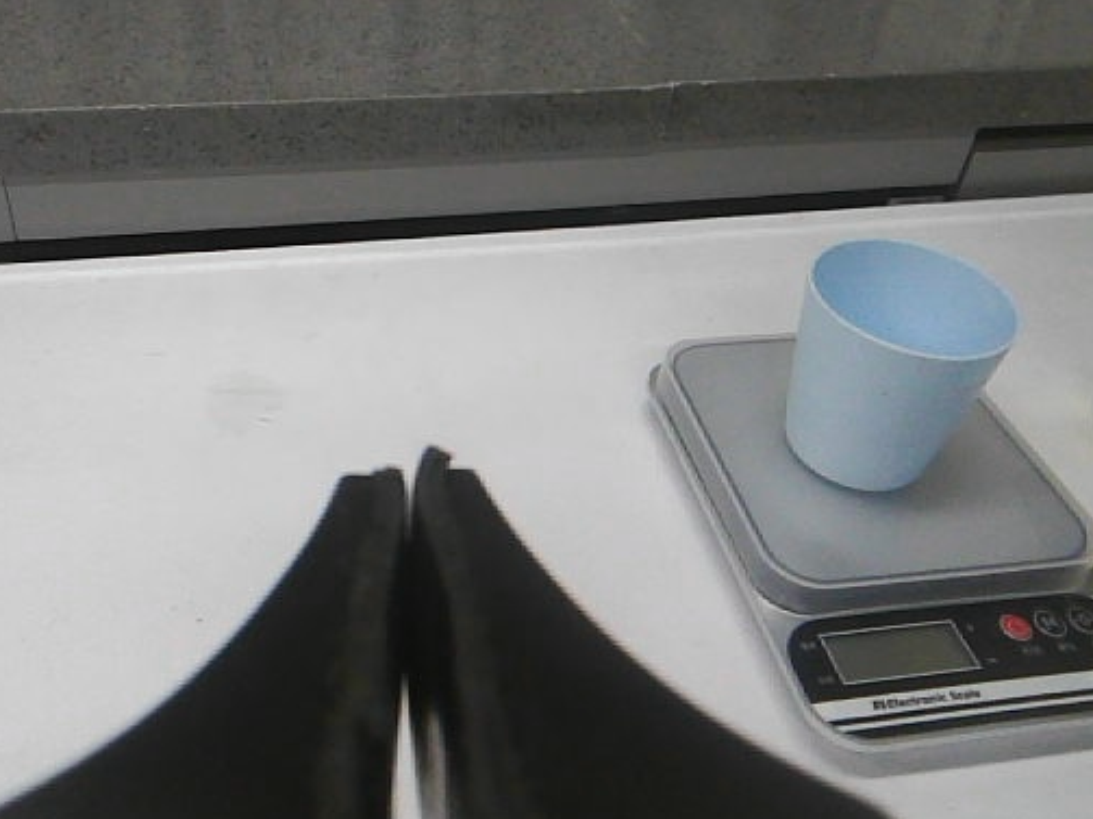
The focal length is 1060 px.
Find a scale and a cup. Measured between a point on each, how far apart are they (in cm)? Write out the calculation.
Scale: pixel (928, 609), depth ≈ 41.1 cm
Cup: pixel (909, 326), depth ≈ 43.8 cm
Difference across the image ≈ 10.7 cm
Depth difference = 43.8 − 41.1 = 2.7 cm
Distance = √(difference across the image² + depth difference²) = √(10.7² + 2.7²) = 11.0 cm
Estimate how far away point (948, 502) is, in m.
0.435
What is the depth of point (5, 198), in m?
0.591
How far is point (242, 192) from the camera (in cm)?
61.5
